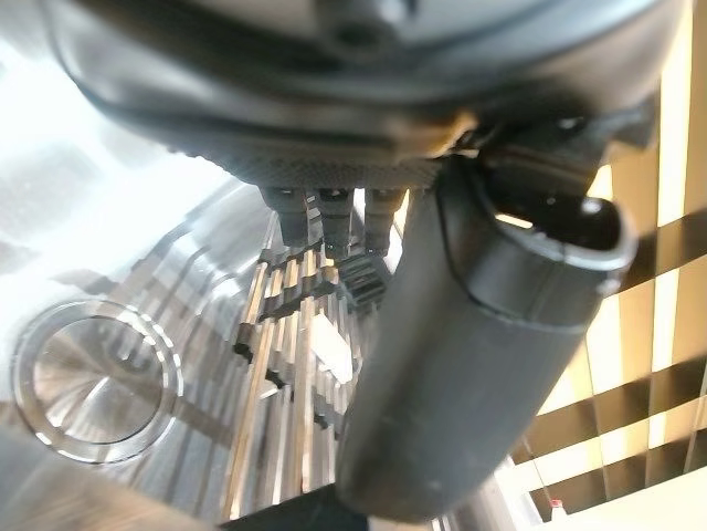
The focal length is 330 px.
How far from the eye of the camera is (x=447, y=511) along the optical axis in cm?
7.6

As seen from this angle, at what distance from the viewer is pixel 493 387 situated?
5.8 centimetres

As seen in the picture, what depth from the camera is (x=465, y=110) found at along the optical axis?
0.050 metres

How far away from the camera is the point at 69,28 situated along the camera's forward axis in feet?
0.135

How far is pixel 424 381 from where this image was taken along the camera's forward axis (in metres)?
0.061

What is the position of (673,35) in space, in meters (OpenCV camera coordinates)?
(0.044, -0.035, 0.047)

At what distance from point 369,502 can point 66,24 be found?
9.9 centimetres

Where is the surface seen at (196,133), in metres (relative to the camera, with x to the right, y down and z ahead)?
(-0.029, -0.025, 0.056)

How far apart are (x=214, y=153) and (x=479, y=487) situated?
0.288ft

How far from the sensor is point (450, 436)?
65 mm

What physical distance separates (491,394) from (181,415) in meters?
0.315

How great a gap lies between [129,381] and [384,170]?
0.982 ft

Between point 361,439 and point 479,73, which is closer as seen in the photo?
point 479,73

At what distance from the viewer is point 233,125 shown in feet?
0.177

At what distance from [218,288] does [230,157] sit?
0.369 metres

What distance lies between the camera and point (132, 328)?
29.0 cm

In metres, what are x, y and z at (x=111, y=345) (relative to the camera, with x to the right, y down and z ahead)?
(-0.208, 0.052, 0.269)

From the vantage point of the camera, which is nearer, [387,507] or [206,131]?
[206,131]

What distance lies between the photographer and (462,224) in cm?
5.0

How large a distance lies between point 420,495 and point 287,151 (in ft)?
0.248

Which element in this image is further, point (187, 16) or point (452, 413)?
point (452, 413)
